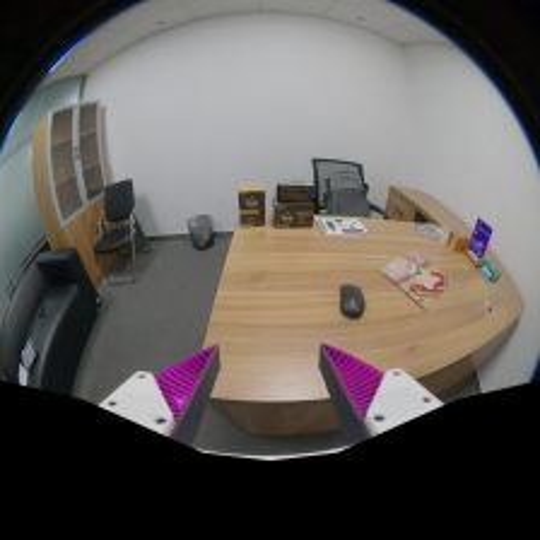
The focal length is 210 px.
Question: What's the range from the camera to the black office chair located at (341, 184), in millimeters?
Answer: 1359mm

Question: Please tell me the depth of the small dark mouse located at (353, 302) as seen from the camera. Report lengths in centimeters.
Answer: 46cm

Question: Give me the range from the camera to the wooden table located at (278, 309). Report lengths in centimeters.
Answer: 48cm

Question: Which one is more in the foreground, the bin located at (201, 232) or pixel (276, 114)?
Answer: Pixel (276, 114)

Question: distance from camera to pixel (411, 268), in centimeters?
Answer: 60cm

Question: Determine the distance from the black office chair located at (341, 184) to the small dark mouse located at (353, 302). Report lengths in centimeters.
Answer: 117cm

